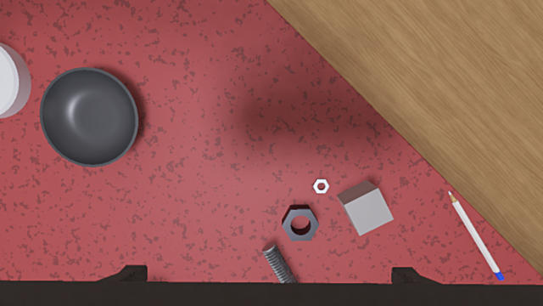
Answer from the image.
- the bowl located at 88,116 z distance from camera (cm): 34.7
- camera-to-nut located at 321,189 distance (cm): 35.2
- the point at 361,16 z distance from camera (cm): 112.7
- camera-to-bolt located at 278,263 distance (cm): 34.6
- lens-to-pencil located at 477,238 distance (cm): 35.5
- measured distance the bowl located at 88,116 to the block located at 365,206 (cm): 33.7
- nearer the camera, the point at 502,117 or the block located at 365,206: block located at 365,206
